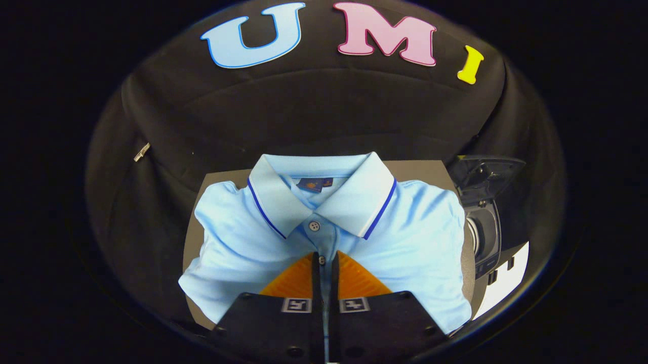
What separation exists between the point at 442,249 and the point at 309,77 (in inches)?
23.51

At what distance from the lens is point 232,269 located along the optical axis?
128 millimetres

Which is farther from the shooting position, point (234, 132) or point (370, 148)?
point (370, 148)

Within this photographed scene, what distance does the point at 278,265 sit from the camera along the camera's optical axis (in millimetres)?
136

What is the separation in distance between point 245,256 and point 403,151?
34.58 inches

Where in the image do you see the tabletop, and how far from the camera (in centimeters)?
[422,169], 20.3 centimeters

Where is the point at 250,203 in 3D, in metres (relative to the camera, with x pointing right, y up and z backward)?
(-0.088, -0.019, -0.176)

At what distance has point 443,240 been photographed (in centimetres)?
13.3

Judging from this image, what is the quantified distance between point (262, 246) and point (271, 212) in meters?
0.042

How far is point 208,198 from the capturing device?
16.8 centimetres

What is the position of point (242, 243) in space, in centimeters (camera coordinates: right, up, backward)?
(-8.7, -6.4, -14.6)

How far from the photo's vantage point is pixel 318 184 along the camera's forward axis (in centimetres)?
18.4

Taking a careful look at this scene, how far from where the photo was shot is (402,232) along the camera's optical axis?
0.142 metres

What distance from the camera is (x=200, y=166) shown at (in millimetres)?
735

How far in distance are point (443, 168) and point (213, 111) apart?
2.433 feet

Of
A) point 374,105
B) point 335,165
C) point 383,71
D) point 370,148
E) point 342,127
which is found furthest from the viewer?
point 370,148

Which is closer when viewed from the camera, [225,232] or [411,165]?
[225,232]

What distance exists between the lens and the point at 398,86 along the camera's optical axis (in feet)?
1.488

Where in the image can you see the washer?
(486, 222)

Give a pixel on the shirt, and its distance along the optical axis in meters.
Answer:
(324, 237), 0.148 meters
